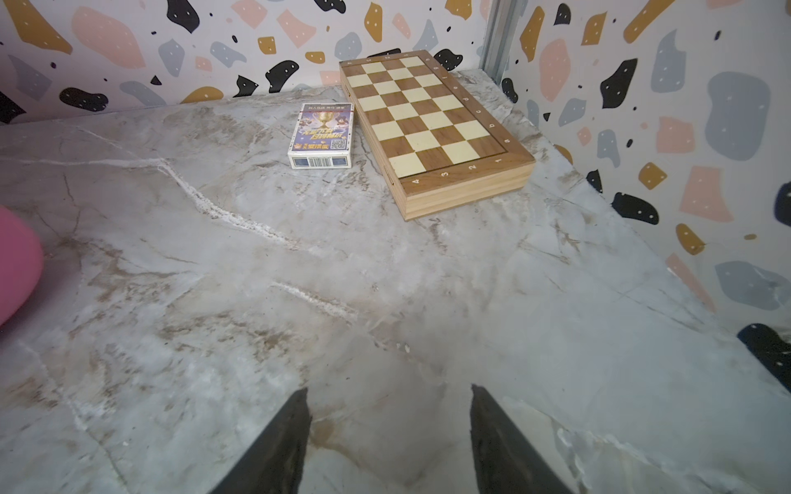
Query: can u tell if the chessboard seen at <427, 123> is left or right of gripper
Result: right
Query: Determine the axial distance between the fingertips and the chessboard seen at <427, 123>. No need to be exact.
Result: 23 cm
